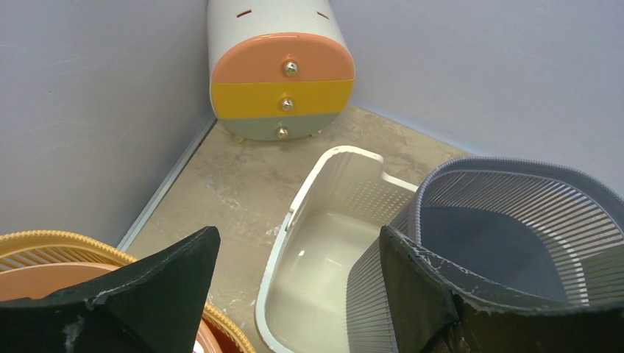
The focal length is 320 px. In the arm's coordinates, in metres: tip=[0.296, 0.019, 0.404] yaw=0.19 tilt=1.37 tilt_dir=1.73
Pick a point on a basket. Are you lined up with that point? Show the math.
Basket: at (31, 248)
Going straight down, the gripper lands at: (264, 320)
Gap right in the picture: about -0.171 m
Gap up in the picture: about 0.012 m
Picture right, in the arm's axes = (cos(yaw), sin(yaw)) = (cos(0.19), sin(0.19)) = (0.982, 0.189)
Picture up, in the arm's axes = (-sin(yaw), cos(yaw)) = (-0.189, 0.982)
Move = gap right * picture right + gap up * picture up = -0.171 * (0.982, 0.189) + 0.012 * (-0.189, 0.982) = (-0.170, -0.021) m
Goal = tip + move = (0.296, 0.019) + (-0.170, -0.021) = (0.126, -0.002) m
Distance to move = sqrt((-0.170)^2 + (-0.021)^2) = 0.171 m
Lined up (within 0.02 m)? 0.171 >= 0.02, so no
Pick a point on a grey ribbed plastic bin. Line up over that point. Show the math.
Grey ribbed plastic bin: at (516, 217)
Going straight down, the gripper lands at: (264, 320)
Gap right in the picture: about 0.298 m
Gap up in the picture: about 0.105 m
Picture right, in the arm's axes = (cos(yaw), sin(yaw)) = (cos(0.19), sin(0.19)) = (0.982, 0.189)
Picture up, in the arm's axes = (-sin(yaw), cos(yaw)) = (-0.189, 0.982)
Move = gap right * picture right + gap up * picture up = 0.298 * (0.982, 0.189) + 0.105 * (-0.189, 0.982) = (0.273, 0.159) m
Goal = tip + move = (0.296, 0.019) + (0.273, 0.159) = (0.569, 0.178) m
Distance to move = sqrt(0.273^2 + 0.159^2) = 0.316 m
Lined up to begin with (within 0.02 m)? 0.316 >= 0.02, so no
